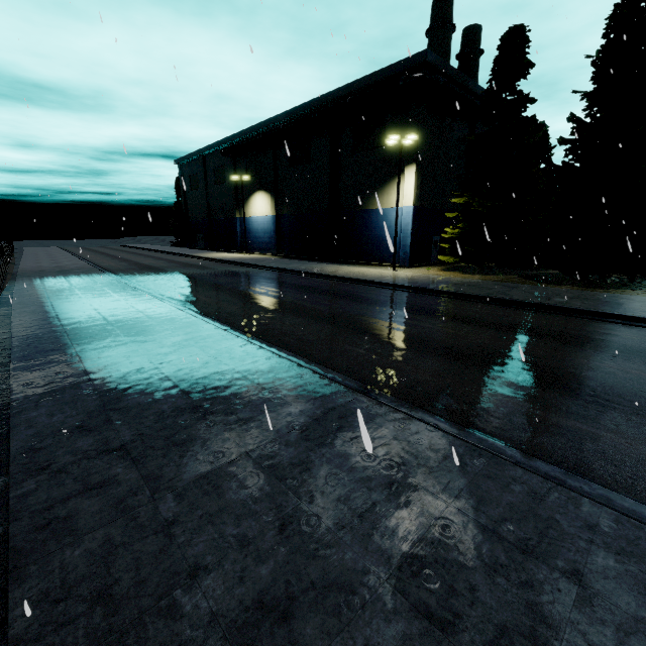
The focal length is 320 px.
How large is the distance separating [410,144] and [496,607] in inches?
1164

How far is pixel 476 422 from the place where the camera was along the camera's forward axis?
228 inches

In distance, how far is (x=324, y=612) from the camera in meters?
2.68

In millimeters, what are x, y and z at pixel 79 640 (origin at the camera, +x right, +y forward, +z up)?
(-1887, 2500, -2457)

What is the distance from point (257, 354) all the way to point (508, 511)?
20.0ft

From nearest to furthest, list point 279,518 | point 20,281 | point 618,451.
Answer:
point 279,518
point 618,451
point 20,281

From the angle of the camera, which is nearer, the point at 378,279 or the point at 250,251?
the point at 378,279

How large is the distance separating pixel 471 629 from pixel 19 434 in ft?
21.2

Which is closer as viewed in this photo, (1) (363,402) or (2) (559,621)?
(2) (559,621)

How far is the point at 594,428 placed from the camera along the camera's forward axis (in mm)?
5602

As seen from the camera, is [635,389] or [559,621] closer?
[559,621]

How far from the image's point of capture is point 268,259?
35344 mm

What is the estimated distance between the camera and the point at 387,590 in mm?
2836

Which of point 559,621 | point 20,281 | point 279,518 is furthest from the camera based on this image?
point 20,281

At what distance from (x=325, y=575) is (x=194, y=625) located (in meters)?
1.12

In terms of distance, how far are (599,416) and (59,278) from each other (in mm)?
28485

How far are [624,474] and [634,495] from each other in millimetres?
410

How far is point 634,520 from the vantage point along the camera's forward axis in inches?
138

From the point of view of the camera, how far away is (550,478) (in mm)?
4078

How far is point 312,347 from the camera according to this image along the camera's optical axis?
9531 millimetres

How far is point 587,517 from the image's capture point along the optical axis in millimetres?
3557

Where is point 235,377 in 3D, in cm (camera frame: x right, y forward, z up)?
(-190, 702, -117)

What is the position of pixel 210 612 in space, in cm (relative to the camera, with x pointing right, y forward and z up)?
(-94, 268, -240)
